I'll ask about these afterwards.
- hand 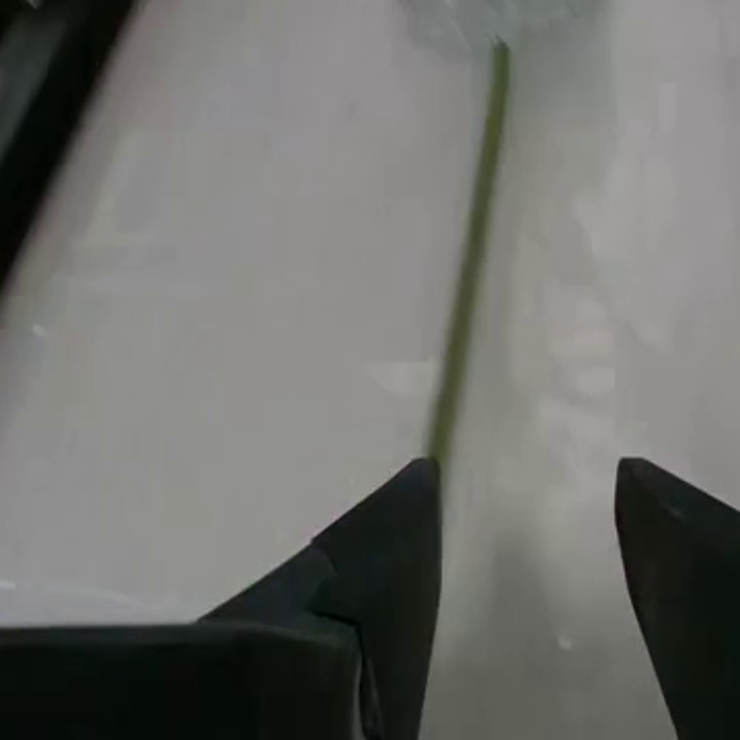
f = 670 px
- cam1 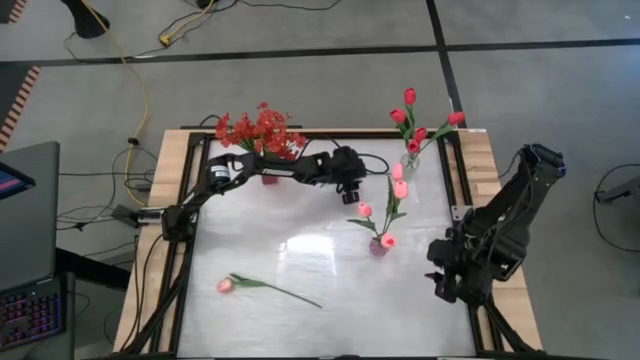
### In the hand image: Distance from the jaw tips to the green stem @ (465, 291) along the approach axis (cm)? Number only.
6.2

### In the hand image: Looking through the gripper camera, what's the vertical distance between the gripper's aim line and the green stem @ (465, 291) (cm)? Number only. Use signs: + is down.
-2.0

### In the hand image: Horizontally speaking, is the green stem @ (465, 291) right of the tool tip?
Nope.

